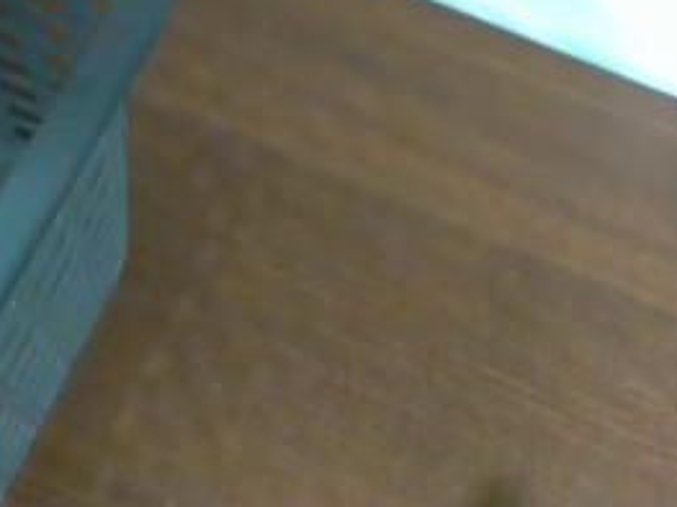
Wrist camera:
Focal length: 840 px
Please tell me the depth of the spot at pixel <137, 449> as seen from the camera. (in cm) 48.8 centimetres
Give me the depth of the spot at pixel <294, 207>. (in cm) 55.1 centimetres
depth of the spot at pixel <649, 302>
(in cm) 55.5 centimetres
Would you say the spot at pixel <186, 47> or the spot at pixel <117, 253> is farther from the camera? the spot at pixel <186, 47>
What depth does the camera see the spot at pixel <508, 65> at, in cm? 60.4 centimetres
